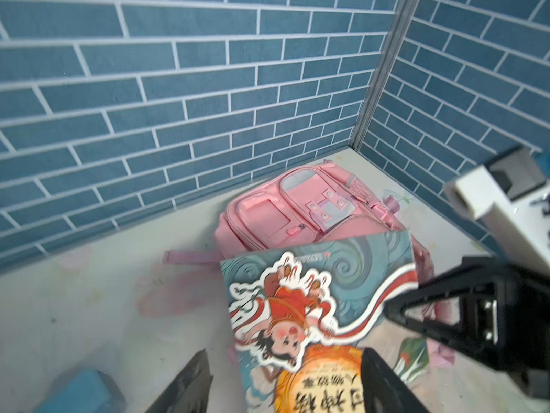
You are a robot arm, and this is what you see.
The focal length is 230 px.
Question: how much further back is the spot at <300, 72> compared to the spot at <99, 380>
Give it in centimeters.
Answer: 27.2

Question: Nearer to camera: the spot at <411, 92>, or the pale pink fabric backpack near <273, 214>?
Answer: pale pink fabric backpack near <273, 214>

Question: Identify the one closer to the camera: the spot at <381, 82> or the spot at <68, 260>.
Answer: spot at <68, 260>

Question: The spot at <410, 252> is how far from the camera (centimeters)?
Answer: 19.1

